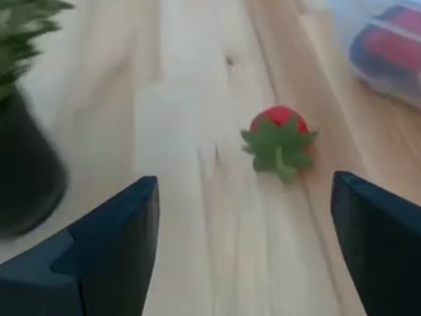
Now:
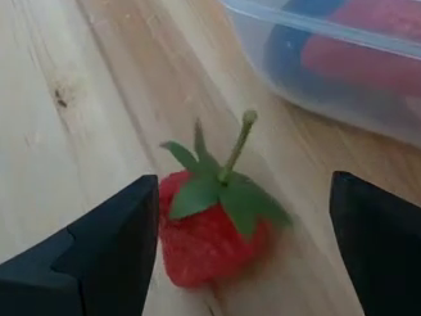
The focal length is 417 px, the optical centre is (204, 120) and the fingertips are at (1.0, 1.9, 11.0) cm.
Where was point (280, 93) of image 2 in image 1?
[357, 73]
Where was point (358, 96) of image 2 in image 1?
[395, 71]
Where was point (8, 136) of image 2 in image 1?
[196, 74]
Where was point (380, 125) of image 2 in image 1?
[409, 97]
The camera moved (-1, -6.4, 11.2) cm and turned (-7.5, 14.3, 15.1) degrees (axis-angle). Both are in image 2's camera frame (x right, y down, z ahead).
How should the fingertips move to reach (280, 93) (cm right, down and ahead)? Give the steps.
In image 1: (357, 73)
Lens distortion: small
Without the rotation = (357, 73) rotated by (7.5, -14.3, -15.1) degrees = (227, -3)
Shift in y = -3 - 93 = -96 px
Pixels from centre = -3 - 120 = -123 px
Depth = (focal length * move down - pixels from centre * move ahead) / shift = (417 * (-6.4) - (-123) * 11.2) / (-96) = (-2668.8 - (-1377.6)) / (-96) = -1291.2 / (-96) = 13.5 cm
Right of the camera = (x - centre x) * depth / focal length = (280 - 204) * 13.5 / 417 = 2.5 cm
Down from the camera = (y - centre y) * depth / focal length = (93 - 120) * 13.5 / 417 = -0.9 cm
From the fingertips = (right, down, depth) - fingertips = (2.5, -0.9, 13.5) - (1.0, 1.9, 11.0) = (1.5, -2.8, 2.5) cm
Between the fingers? no
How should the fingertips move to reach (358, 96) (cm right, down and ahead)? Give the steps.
In image 1: (395, 71)
Lens distortion: small
Without the rotation = (395, 71) rotated by (7.5, -14.3, -15.1) degrees = (260, -13)
Shift in y = -13 - 96 = -109 px
Pixels from centre = -13 - 120 = -133 px
Depth = (focal length * move down - pixels from centre * move ahead) / shift = (417 * (-6.4) - (-133) * 11.2) / (-109) = (-2668.8 - (-1489.6)) / (-109) = -1179.2 / (-109) = 10.8 cm
Right of the camera = (x - centre x) * depth / focal length = (358 - 204) * 10.8 / 417 = 4.0 cm
Down from the camera = (y - centre y) * depth / focal length = (96 - 120) * 10.8 / 417 = -0.6 cm
From the fingertips = (right, down, depth) - fingertips = (4.0, -0.6, 10.8) - (1.0, 1.9, 11.0) = (3.0, -2.5, -0.2) cm
Between the fingers? no
